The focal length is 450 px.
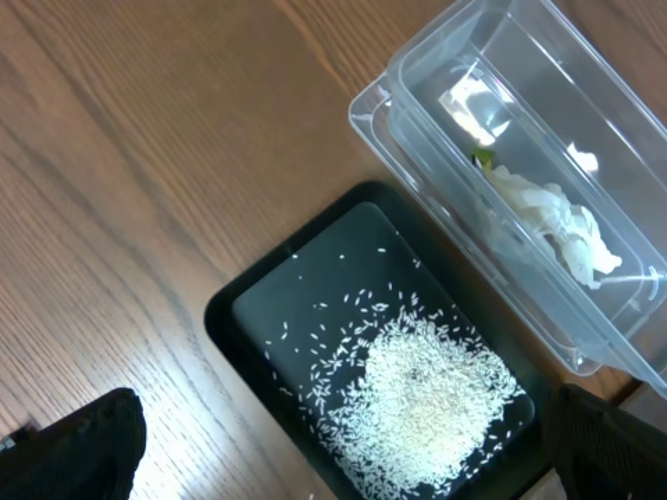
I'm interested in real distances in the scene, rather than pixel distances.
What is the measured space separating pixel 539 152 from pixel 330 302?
0.791 feet

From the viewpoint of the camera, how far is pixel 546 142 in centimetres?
41.6

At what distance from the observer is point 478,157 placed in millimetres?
411

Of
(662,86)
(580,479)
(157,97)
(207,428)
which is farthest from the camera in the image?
(662,86)

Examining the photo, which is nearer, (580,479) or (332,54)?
(580,479)

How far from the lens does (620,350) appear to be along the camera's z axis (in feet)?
1.023

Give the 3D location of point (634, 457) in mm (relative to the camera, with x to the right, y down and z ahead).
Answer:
(46, 32, 68)

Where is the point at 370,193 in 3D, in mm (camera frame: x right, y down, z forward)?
(33, -50, 405)

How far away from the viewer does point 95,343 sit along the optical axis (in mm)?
376

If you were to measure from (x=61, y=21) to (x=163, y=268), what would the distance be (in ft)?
0.788

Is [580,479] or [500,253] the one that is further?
[500,253]

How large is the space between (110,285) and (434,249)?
0.922 ft

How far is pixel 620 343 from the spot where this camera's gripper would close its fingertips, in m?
0.295

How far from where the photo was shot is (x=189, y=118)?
1.318 feet

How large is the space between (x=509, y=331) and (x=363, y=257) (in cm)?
14.8

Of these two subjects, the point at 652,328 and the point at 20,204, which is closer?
the point at 20,204

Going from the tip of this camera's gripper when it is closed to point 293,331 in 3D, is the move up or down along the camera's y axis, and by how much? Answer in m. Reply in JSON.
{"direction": "down", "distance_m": 0.036}

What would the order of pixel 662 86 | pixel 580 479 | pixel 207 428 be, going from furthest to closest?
pixel 662 86, pixel 207 428, pixel 580 479

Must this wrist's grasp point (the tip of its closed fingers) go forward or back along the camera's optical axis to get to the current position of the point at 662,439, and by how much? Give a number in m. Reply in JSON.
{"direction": "back", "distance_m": 0.028}

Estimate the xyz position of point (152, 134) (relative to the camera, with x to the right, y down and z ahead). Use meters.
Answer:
(-0.159, -0.102, 0.397)

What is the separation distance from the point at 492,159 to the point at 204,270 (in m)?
0.278

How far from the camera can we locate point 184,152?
398mm

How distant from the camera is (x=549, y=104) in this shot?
1.291 ft

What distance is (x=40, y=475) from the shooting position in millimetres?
65

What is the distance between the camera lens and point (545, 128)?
0.413 m

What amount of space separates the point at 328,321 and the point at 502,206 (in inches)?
6.74

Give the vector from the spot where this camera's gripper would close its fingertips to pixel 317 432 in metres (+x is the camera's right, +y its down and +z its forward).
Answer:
(-0.014, 0.121, 0.286)
